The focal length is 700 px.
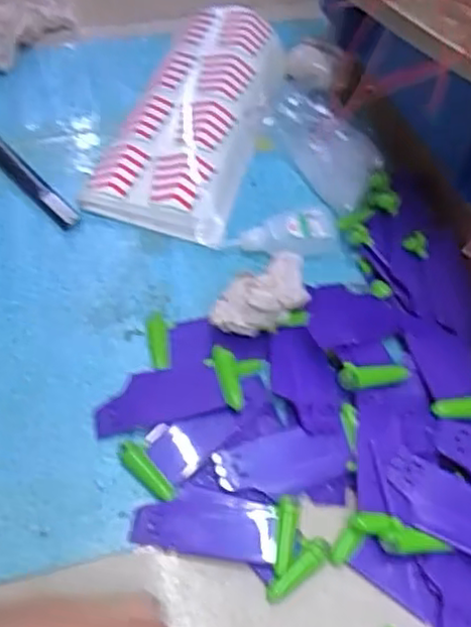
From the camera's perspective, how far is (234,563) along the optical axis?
1.232 ft

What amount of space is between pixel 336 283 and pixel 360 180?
86 mm

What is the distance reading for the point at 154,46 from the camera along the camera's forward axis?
0.60 m

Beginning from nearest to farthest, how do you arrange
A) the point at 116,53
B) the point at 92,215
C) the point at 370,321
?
the point at 370,321 → the point at 92,215 → the point at 116,53

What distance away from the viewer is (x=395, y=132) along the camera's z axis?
0.52 m

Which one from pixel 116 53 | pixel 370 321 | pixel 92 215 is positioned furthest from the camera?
pixel 116 53

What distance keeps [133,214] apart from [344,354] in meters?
0.18

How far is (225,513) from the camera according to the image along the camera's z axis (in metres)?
0.39

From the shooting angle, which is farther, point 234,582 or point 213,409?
point 213,409

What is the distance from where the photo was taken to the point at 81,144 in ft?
1.75

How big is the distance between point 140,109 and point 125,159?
0.06 m

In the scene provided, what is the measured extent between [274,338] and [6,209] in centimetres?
21.2

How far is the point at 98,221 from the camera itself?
0.50 m

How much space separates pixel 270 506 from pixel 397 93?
22.7 cm

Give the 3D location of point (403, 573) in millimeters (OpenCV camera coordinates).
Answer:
(91, 141, 374)

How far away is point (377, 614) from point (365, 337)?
0.532 feet

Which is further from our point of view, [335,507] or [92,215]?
[92,215]

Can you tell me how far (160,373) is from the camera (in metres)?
0.43

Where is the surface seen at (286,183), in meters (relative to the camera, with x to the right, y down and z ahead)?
(0.038, -0.094, 0.523)

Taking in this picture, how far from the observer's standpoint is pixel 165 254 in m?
0.49

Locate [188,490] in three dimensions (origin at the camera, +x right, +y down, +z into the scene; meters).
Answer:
(-0.027, 0.101, 0.394)

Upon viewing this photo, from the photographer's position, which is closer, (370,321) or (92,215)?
(370,321)

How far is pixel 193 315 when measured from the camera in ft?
1.50
